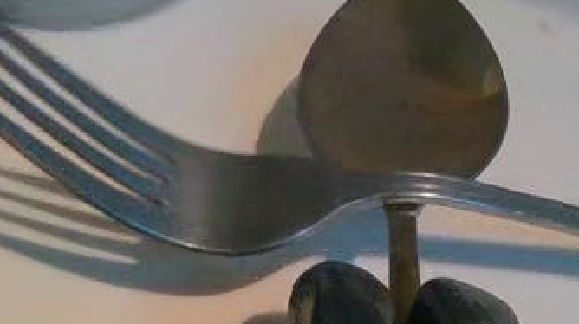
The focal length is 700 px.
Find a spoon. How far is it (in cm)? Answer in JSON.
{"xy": [404, 78], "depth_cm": 14.2}
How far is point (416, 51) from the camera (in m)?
0.144
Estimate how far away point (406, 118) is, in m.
0.139
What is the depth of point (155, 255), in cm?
14.2
